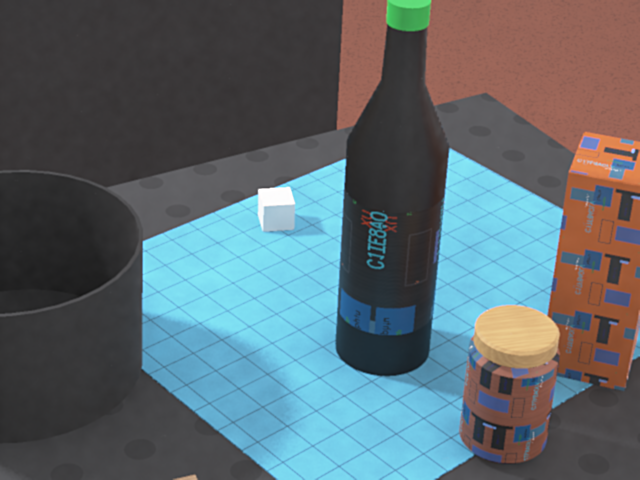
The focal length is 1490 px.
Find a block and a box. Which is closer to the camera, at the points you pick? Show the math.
Block: at (276, 209), depth ≈ 132.1 cm
Box: at (599, 263), depth ≈ 110.6 cm
Depths: 110.6 < 132.1
Answer: box
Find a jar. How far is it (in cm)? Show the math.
Position in the image: (509, 384)
Opposite edges: (500, 463), (519, 306)
Apparent size = √((519 − 500)² + (463 − 306)²) = 158 px
Physical size ≈ 11.4 cm
Depth = focal length × physical size ÷ apparent size = 1490 × 11.4 ÷ 158 = 107.5 cm
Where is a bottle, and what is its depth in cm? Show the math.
Position in the image: (393, 209)
Opposite edges: (344, 184), (445, 190)
Apparent size = √((445 − 344)² + (190 − 184)²) = 101 px
Physical size ≈ 7.5 cm
Depth = focal length × physical size ÷ apparent size = 1490 × 7.5 ÷ 101 = 110.6 cm
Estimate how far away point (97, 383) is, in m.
1.086
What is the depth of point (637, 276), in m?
1.101
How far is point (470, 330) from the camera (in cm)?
121.8
